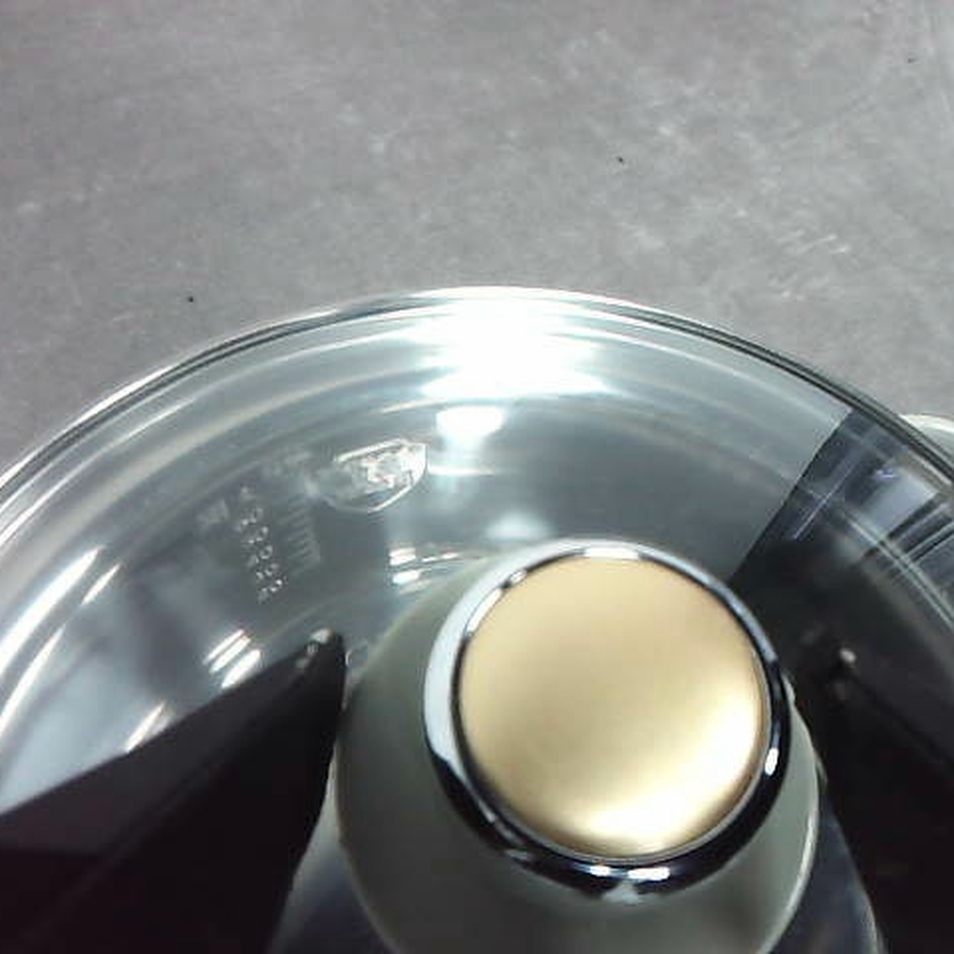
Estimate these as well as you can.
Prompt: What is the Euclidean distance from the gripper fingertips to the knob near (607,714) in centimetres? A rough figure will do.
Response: approximately 3 cm

